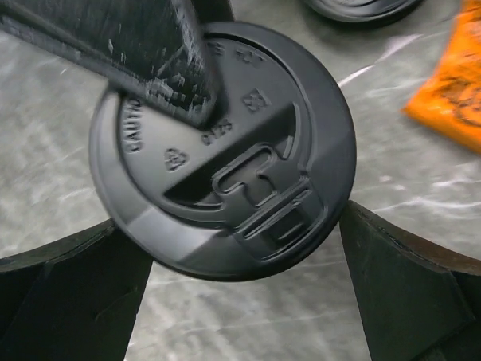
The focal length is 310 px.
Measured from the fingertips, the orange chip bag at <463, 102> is 5.6 in away.
